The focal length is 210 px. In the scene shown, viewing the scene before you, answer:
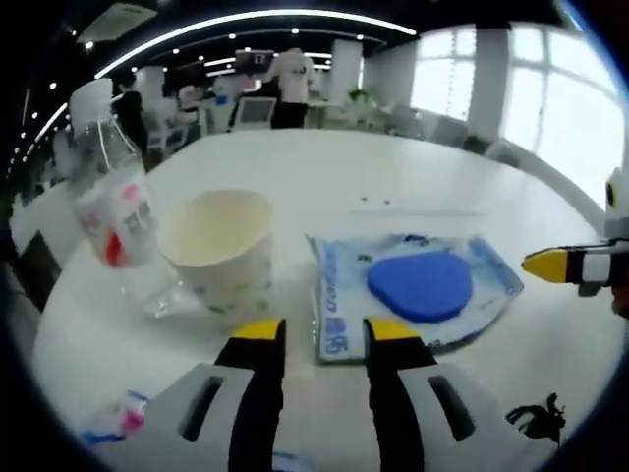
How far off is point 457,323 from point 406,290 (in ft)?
0.18

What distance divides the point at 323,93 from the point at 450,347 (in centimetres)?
569.7

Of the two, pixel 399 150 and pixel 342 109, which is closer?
pixel 399 150

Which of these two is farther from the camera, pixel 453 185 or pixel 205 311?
pixel 453 185

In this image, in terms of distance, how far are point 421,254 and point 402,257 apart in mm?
24

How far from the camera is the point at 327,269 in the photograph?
0.16m

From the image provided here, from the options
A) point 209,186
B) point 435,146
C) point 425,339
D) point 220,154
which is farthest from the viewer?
point 435,146

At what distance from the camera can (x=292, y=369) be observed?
113 mm

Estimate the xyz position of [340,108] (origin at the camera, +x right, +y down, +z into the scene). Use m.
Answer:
(0.230, -1.566, 2.350)

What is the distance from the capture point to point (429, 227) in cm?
25.2

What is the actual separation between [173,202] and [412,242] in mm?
346

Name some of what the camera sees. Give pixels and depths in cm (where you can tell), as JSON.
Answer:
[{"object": "blue-and-white packet", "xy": [342, 291], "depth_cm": 15.7}, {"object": "paper cup", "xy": [218, 246]}, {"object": "white desk", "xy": [413, 177], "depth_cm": 39.7}]

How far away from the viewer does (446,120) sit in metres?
1.71

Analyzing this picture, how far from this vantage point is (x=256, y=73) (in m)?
2.21

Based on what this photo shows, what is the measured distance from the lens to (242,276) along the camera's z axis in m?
0.10

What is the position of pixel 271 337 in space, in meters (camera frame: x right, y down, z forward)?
(-0.023, 0.048, 0.084)

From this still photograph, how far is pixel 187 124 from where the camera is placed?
2.23 m

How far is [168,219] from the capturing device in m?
0.10
